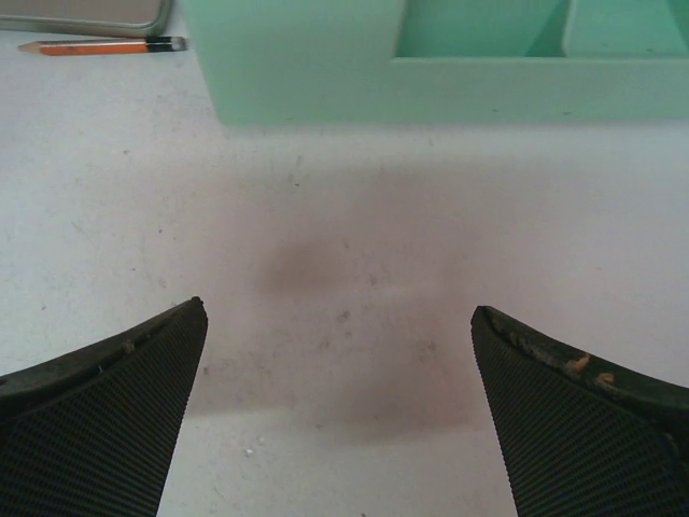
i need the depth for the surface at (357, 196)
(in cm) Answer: roughly 21.2 cm
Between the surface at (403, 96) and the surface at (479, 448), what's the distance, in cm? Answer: roughly 16.2 cm
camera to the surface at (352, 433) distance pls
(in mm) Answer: roughly 175 mm
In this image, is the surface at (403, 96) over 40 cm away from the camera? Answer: no
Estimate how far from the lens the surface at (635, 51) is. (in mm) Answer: roughly 211 mm
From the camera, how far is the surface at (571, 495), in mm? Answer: roughly 87 mm
